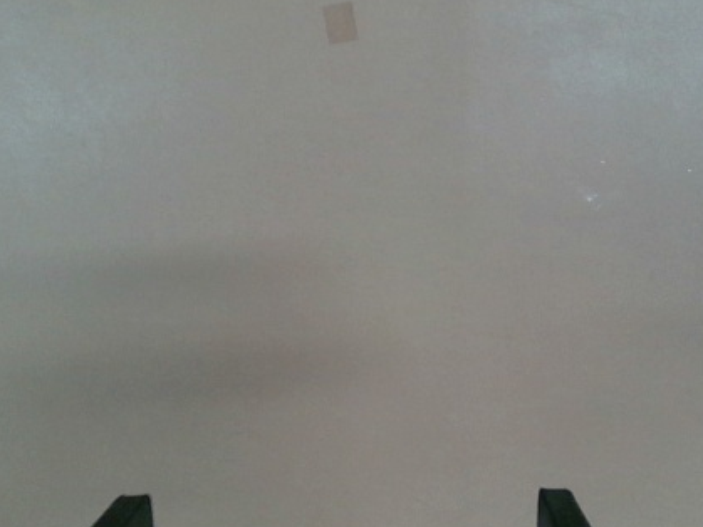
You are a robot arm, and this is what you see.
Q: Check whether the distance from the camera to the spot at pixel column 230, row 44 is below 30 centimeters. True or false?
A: false
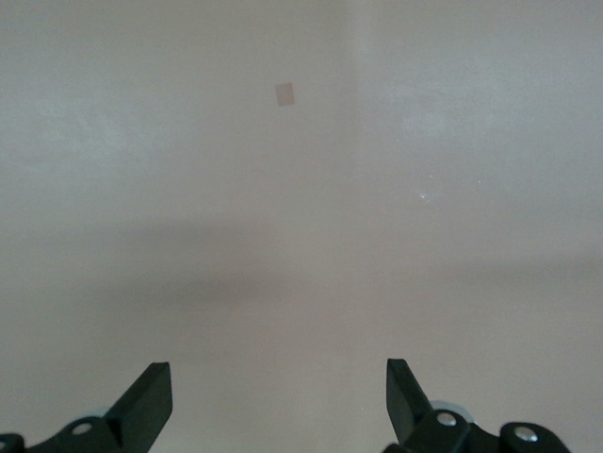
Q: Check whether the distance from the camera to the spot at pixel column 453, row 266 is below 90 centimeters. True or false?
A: true
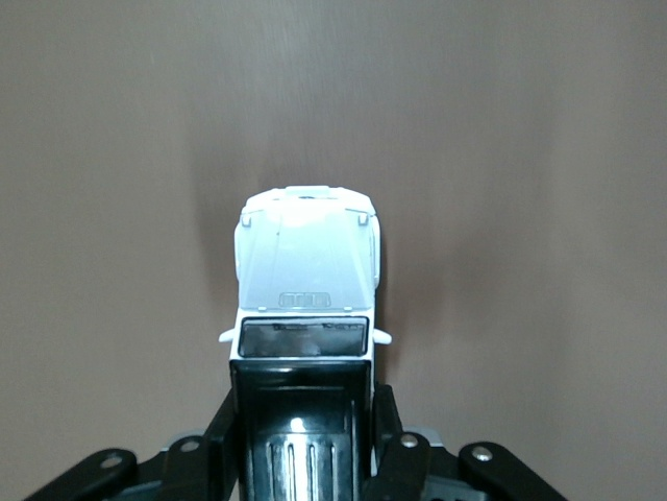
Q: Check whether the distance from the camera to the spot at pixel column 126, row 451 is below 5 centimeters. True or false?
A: false
